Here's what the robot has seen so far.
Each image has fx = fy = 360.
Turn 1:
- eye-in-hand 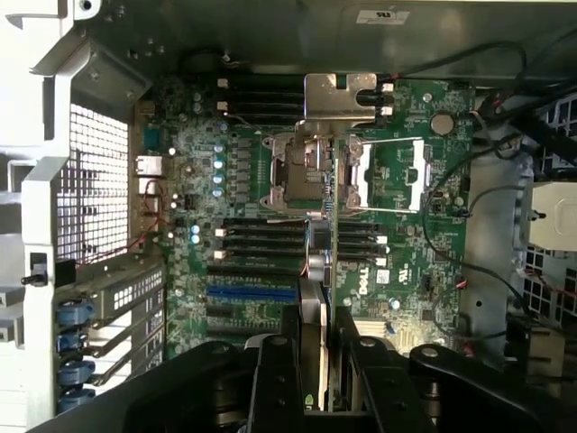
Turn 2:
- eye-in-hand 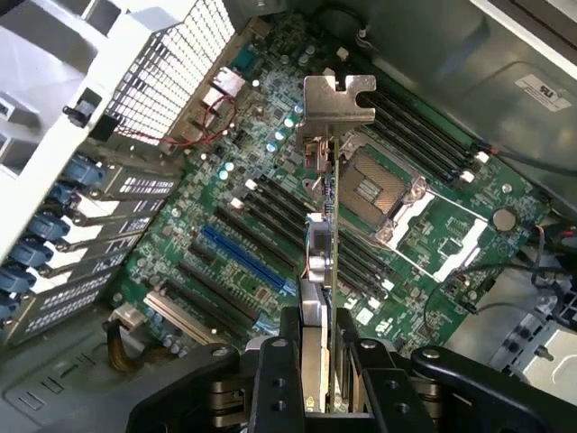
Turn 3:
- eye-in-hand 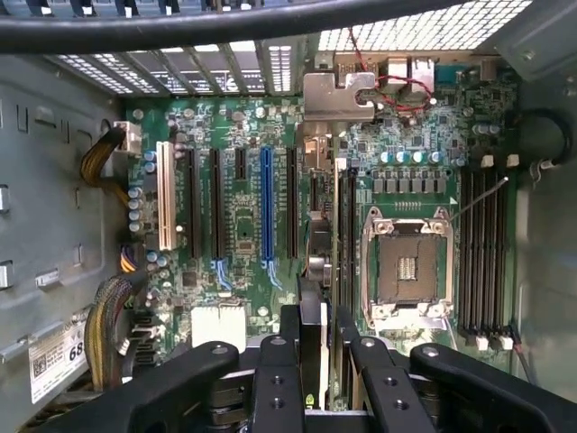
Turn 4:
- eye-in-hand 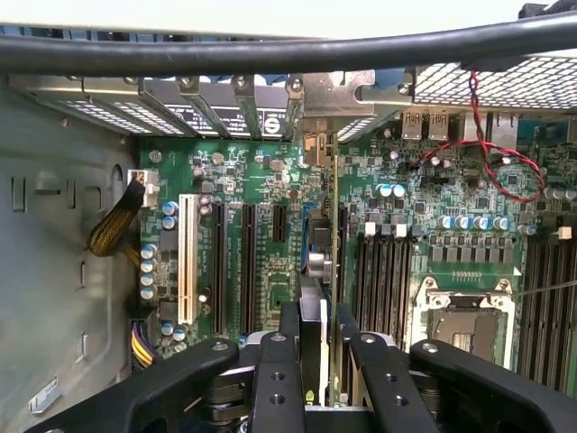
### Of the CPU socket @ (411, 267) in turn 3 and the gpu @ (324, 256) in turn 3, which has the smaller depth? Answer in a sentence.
The gpu is closest.

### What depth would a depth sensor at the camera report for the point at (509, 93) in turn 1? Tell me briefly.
Depth: 11.0 inches.

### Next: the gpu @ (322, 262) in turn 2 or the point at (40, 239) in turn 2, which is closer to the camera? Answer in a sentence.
The nearer one is the gpu @ (322, 262) in turn 2.

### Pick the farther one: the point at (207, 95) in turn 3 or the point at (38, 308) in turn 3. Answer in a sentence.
The point at (207, 95) in turn 3 is farther.

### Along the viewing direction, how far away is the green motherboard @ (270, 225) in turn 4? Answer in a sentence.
It's roughly 9.6 inches from the lens.

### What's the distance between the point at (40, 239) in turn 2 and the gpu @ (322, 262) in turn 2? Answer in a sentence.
It comes to 7.1 inches.

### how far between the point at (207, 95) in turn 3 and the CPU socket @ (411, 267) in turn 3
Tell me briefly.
Straight line: 8.7 inches.

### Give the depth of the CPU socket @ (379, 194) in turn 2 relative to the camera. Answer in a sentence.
Its depth is about 12.4 inches.

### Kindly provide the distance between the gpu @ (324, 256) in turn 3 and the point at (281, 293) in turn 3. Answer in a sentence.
It comes to 6.0 inches.

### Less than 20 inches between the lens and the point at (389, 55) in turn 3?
yep

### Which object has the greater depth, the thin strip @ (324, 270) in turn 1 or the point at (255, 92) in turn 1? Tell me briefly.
Looks like the point at (255, 92) in turn 1.

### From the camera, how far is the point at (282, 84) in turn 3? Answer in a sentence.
The camera is 10.2 inches from the point at (282, 84) in turn 3.

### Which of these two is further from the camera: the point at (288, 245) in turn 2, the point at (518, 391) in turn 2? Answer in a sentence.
That's the point at (288, 245) in turn 2.

